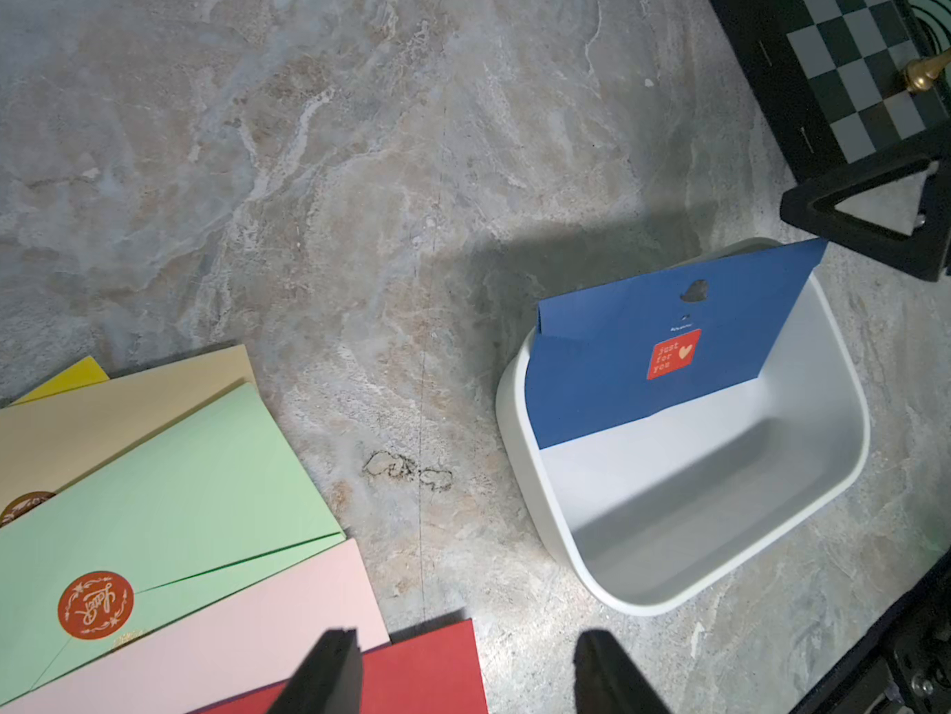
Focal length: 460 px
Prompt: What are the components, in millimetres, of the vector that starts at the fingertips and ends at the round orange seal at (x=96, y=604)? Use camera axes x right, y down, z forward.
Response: (-184, 51, 134)

